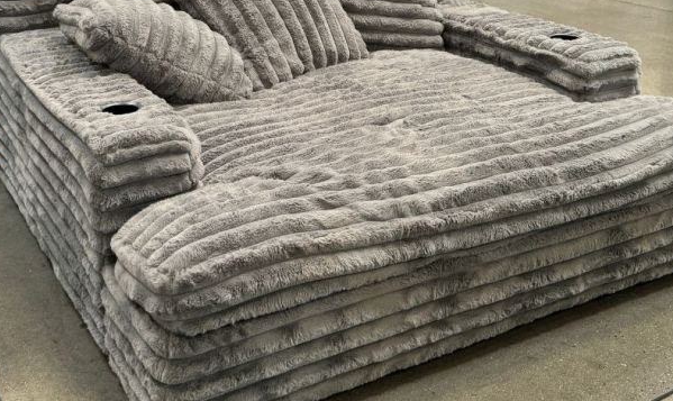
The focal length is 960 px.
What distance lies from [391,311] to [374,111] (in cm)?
70

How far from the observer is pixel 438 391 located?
6.64 ft

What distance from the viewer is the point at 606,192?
2.19 m

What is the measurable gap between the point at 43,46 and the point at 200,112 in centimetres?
52

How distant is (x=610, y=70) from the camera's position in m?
2.74

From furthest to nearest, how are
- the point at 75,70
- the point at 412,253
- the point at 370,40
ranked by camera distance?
the point at 370,40, the point at 75,70, the point at 412,253

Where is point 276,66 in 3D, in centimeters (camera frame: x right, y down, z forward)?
(-17, -38, 271)

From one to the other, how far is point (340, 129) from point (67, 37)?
791mm

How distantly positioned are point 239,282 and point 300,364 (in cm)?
25

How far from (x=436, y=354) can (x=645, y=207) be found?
2.12 ft

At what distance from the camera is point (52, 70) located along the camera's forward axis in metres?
2.39

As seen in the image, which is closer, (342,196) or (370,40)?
(342,196)

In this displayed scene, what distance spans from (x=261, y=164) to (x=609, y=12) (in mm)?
4270

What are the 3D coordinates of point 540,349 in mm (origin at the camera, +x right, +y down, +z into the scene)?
(461, 337, 2191)

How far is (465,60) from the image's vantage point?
2.99m

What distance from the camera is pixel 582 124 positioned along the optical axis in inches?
91.9

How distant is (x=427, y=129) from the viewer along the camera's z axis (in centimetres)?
233

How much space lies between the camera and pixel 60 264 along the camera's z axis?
7.68ft

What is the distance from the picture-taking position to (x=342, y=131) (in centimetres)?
234

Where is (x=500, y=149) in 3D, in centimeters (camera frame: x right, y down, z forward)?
(36, -11, 215)

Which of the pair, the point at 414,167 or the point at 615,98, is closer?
the point at 414,167

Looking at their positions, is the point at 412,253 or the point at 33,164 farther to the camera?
the point at 33,164

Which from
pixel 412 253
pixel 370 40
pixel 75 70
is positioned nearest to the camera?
pixel 412 253
